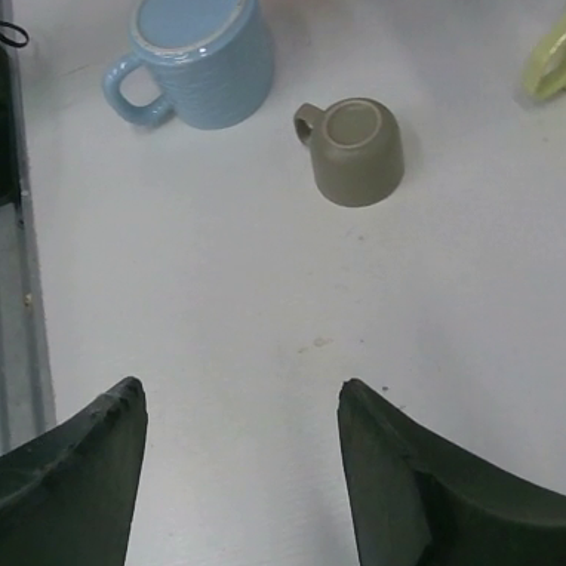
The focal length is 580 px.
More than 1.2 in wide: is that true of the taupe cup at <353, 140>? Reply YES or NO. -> YES
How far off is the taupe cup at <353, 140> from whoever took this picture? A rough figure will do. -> 15 in
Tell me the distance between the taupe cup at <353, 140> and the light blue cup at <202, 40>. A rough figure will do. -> 5 in
